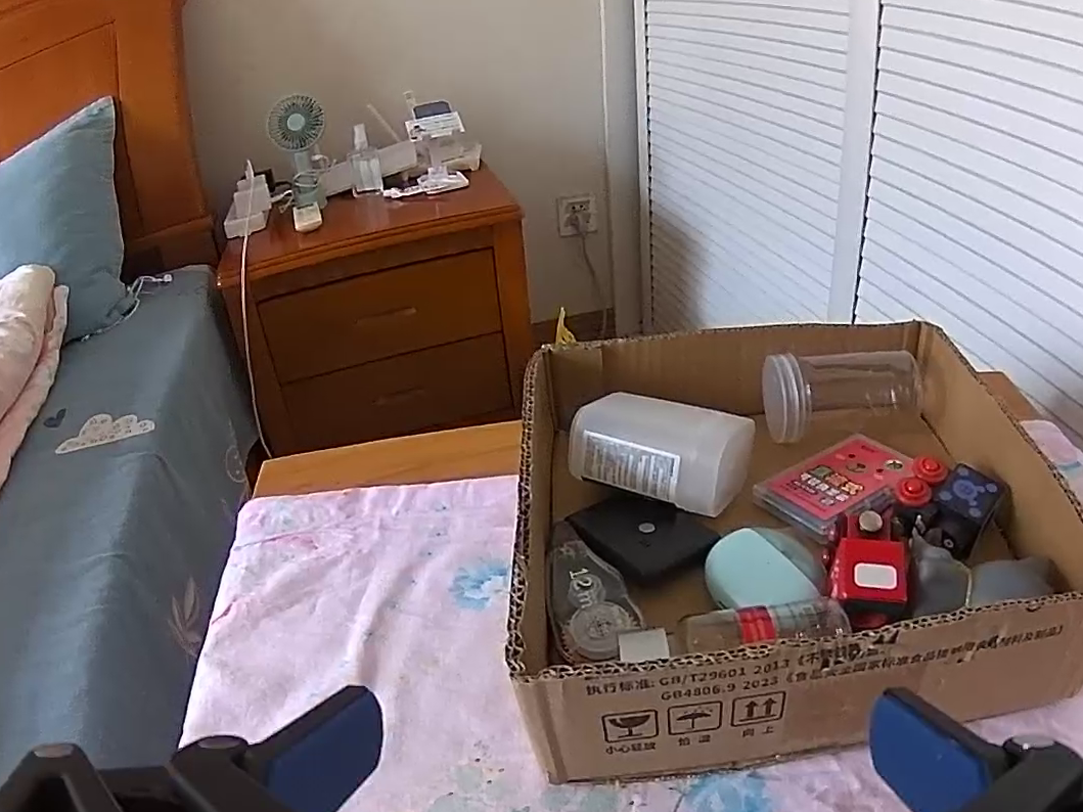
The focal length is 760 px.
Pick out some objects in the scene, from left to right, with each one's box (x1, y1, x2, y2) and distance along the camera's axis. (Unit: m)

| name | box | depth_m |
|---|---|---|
| wooden nightstand | [218, 169, 534, 455] | 1.106 |
| green fan | [266, 94, 324, 175] | 1.046 |
| clear plastic bottle | [349, 123, 383, 196] | 1.140 |
| white plastic bottle | [569, 393, 755, 516] | 0.370 |
| clear plastic bottle | [677, 597, 852, 653] | 0.291 |
| red game console | [753, 435, 913, 541] | 0.401 |
| clear plastic jar | [762, 351, 920, 444] | 0.422 |
| red toy robot | [828, 510, 912, 630] | 0.299 |

